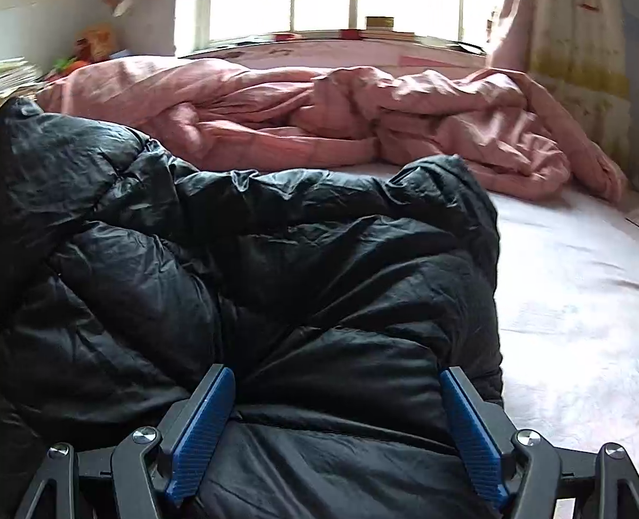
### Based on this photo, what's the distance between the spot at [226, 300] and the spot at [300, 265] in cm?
roughly 3.4 cm

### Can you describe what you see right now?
Two gripper fingers with blue pads are at a puffy black quilted item on a bed with a pale sheet, with a crumpled pink cover and a bright window behind it.

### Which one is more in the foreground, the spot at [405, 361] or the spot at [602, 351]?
the spot at [405, 361]

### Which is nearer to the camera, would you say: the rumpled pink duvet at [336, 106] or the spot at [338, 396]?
the spot at [338, 396]

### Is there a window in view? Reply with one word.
Yes

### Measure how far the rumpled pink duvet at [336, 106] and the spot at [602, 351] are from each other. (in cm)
roughly 62.3 cm

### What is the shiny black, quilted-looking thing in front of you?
A black puffy jacket or quilt

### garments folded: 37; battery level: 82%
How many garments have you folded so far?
37 garments

